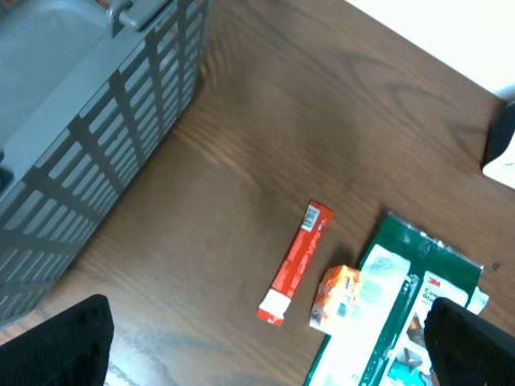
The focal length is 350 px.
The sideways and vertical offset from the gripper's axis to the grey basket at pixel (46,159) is 127 mm left and 3 mm up.
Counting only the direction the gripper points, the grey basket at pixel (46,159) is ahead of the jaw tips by 113 mm.
